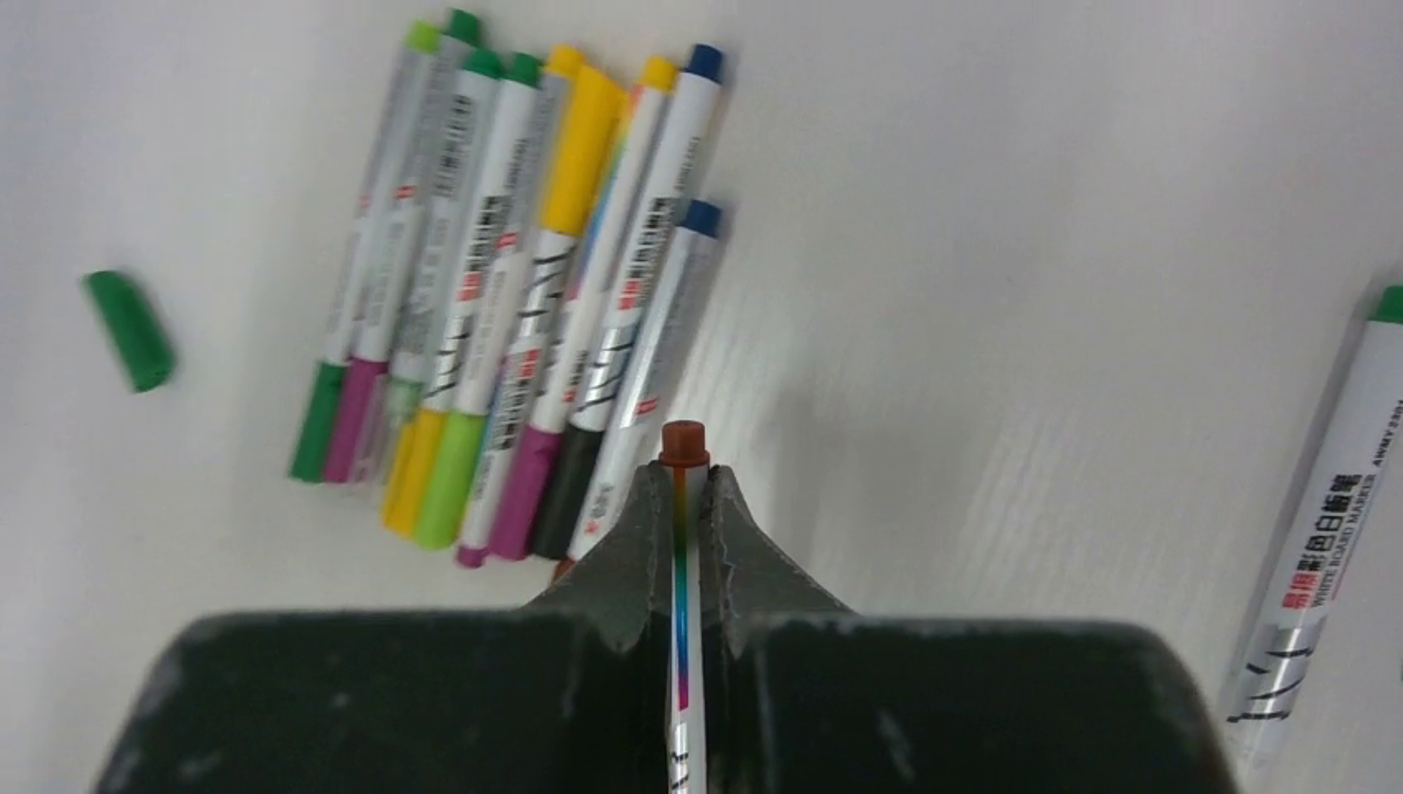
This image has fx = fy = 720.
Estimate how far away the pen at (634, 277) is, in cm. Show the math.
True size ≈ 13.8 cm
Opposite edges: (542, 554), (710, 49)
Apparent size = sqrt((710 - 542)^2 + (554 - 49)^2) = 532 px
Distance from the camera = focal length * true size / apparent size = 720 * 13.8 / 532 = 18.7 cm
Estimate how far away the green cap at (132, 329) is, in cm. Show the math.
True size ≈ 4.3 cm
Opposite edges: (105, 271), (159, 385)
Apparent size = sqrt((159 - 105)^2 + (385 - 271)^2) = 126 px
Distance from the camera = focal length * true size / apparent size = 720 * 4.3 / 126 = 24.6 cm
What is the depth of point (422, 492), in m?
0.208
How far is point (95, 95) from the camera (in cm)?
24.0
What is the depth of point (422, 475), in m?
0.207
